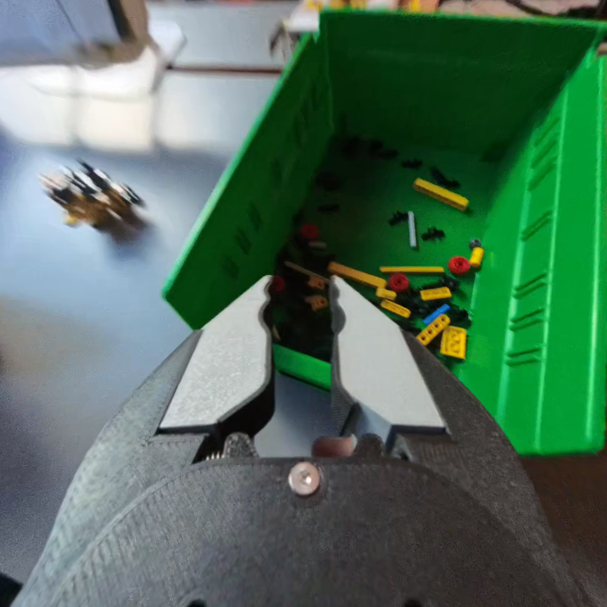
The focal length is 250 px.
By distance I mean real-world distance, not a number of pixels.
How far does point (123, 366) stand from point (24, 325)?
12.9 cm

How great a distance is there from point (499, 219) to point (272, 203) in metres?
0.200

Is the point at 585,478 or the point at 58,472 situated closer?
the point at 585,478

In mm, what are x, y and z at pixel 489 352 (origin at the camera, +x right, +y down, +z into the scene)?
(128, 34, 175)

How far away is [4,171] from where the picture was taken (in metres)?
0.349

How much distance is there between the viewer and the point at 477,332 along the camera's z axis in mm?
199

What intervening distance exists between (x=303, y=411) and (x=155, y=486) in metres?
0.172

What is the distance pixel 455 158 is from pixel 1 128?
631mm

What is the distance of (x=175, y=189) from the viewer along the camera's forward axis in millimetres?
306

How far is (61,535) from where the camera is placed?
0.045m

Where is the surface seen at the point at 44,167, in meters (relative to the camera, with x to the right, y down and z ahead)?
(-0.348, -0.183, 0.342)

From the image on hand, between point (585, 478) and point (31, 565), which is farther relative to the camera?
point (31, 565)

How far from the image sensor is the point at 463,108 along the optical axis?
0.786ft

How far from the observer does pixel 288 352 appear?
17.7 centimetres

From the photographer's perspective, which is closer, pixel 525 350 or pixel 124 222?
pixel 525 350

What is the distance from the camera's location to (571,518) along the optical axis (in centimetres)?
16.8

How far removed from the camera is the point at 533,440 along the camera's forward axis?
0.122m
